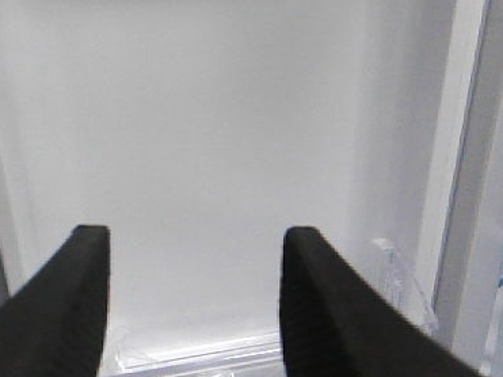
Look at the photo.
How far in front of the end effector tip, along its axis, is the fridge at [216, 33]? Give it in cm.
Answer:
Approx. 32.2 cm.
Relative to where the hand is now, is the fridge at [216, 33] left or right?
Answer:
Right, judging by the image.
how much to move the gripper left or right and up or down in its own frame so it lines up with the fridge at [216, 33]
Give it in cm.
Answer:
Move 1.5 cm right and 3.8 cm down.
